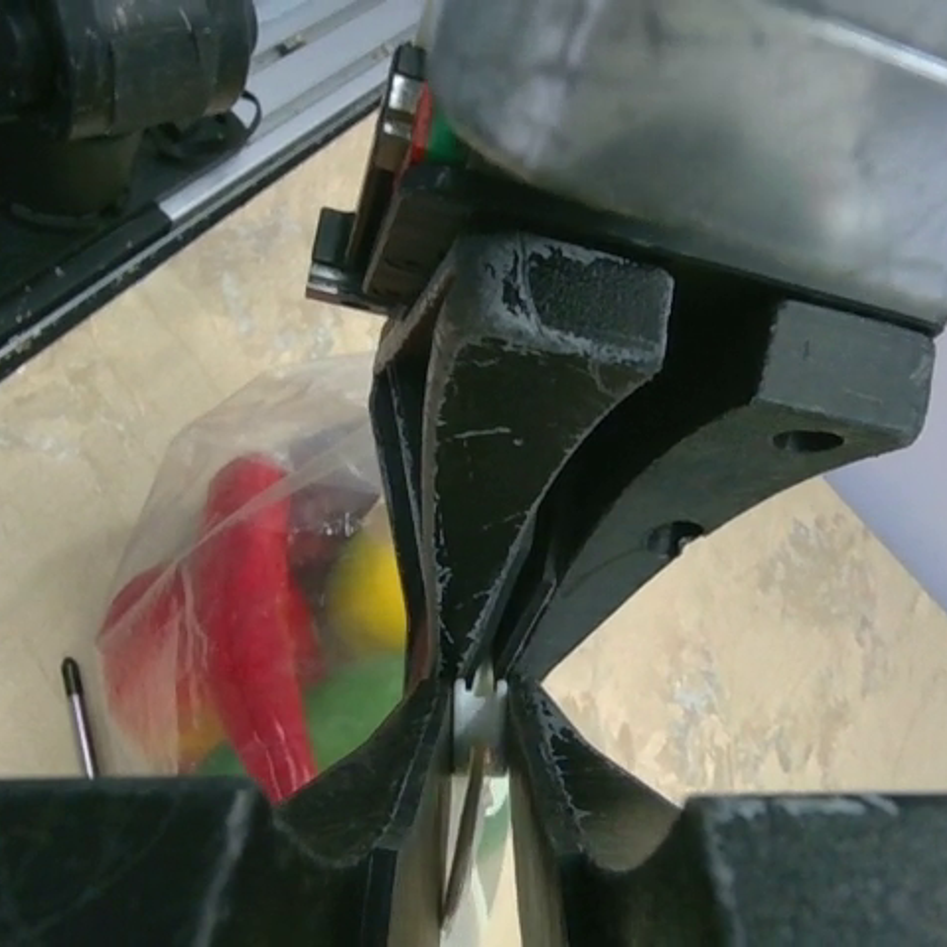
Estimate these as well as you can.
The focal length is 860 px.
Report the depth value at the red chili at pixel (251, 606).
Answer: 0.25 m
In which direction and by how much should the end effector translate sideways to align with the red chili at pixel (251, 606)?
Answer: left by 0.07 m
